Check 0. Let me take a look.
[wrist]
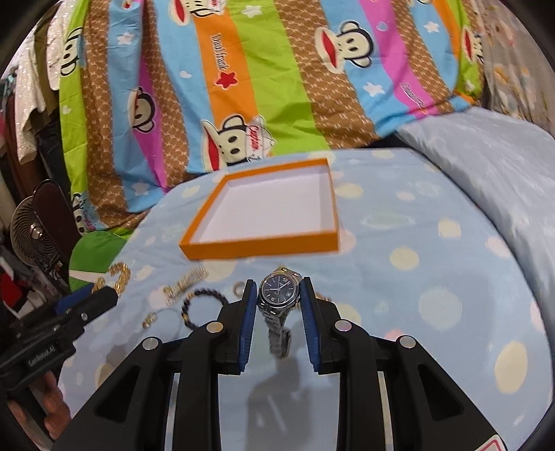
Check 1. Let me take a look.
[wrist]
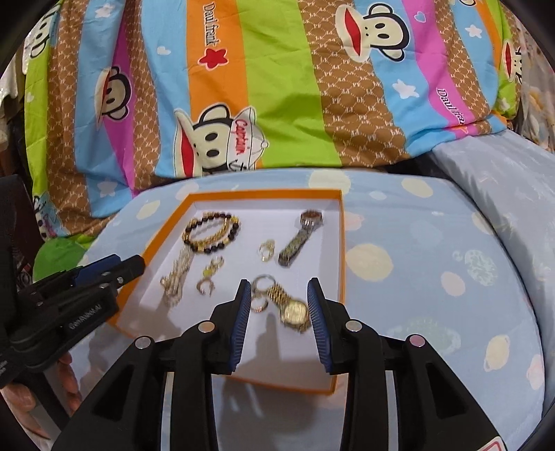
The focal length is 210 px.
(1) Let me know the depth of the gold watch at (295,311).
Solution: 157 millimeters
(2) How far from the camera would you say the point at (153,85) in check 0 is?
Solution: 539 millimeters
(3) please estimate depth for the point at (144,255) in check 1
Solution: 206 millimeters
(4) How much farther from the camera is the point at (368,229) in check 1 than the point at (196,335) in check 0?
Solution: 159 millimeters
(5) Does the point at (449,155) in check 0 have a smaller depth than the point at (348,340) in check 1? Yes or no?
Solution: no
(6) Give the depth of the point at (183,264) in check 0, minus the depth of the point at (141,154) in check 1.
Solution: -166 millimeters
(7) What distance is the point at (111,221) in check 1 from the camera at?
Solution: 346 millimeters
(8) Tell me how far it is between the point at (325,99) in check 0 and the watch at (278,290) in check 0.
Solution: 571 millimeters
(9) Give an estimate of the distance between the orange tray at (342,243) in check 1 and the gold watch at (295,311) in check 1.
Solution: 77 millimeters
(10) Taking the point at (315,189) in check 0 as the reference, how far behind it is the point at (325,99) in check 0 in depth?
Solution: 147 millimeters
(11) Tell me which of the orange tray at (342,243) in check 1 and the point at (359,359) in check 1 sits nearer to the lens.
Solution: the point at (359,359) in check 1
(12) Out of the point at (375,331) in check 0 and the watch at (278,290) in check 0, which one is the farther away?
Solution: the point at (375,331) in check 0
